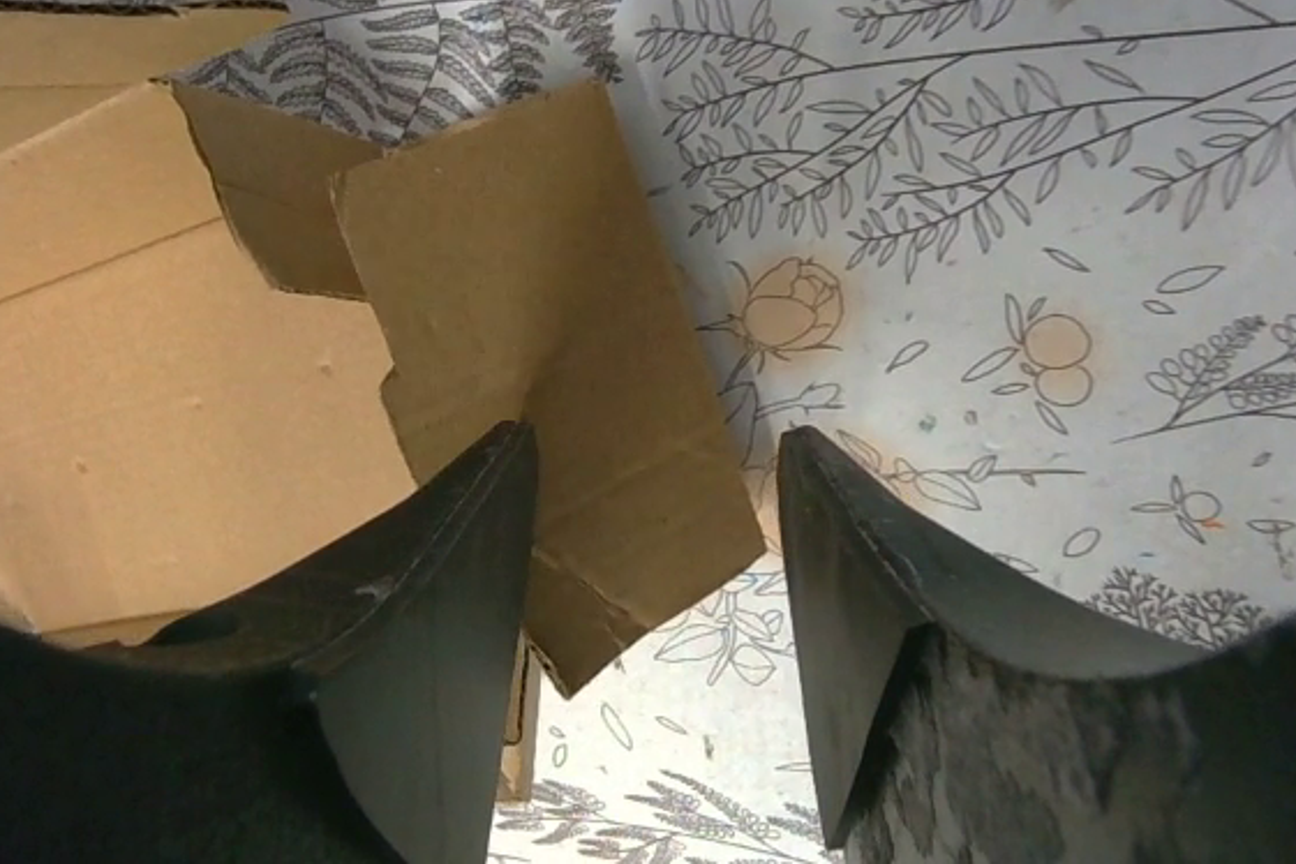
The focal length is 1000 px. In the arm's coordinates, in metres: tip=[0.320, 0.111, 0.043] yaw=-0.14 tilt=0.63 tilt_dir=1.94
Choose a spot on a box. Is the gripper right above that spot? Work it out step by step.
Box: at (102, 326)
Spot straight below the gripper: (688, 403)
Gap right in the image ≈ -0.151 m
Gap up in the image ≈ -0.010 m (as if seen from straight overhead; perspective puts the point's pixel above the landing spot)
Image right, in the arm's axes = (cos(yaw), sin(yaw)) = (cos(-0.14), sin(-0.14)) = (0.990, -0.140)
Image up, in the arm's axes = (-sin(yaw), cos(yaw)) = (0.140, 0.990)
Move = gap right × image right + gap up × image up = -0.151 × (0.990, -0.140) + (-0.010) × (0.140, 0.990) = (-0.151, 0.011) m
New position = tip + move = (0.320, 0.111) + (-0.151, 0.011) = (0.169, 0.122) m
Length of the move = √((-0.151)² + 0.011²) = 0.151 m
Lined up (within 0.02 m)? 0.151 ≥ 0.02, so no
